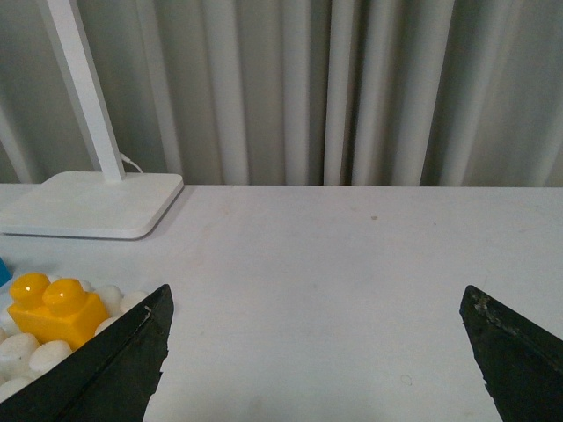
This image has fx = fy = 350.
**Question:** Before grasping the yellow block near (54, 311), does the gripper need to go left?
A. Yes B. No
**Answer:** A. Yes

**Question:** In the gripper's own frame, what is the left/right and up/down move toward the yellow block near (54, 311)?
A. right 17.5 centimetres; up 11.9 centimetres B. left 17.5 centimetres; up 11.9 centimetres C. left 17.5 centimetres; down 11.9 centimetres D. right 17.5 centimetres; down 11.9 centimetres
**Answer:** C. left 17.5 centimetres; down 11.9 centimetres

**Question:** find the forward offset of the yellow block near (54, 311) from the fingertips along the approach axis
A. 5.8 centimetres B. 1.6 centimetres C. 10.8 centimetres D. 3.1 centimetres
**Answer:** C. 10.8 centimetres

